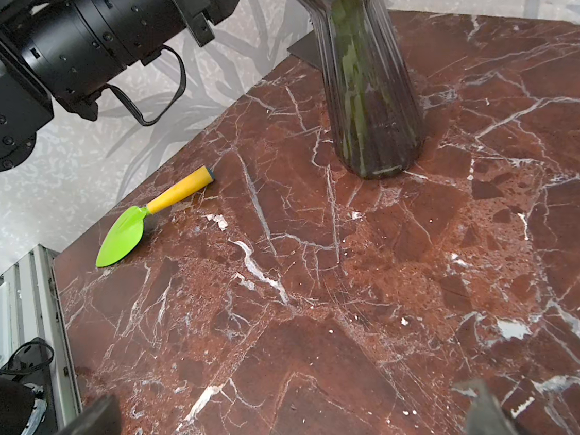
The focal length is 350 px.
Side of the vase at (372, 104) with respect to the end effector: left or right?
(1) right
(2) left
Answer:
1
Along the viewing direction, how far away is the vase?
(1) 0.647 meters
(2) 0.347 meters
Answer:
2
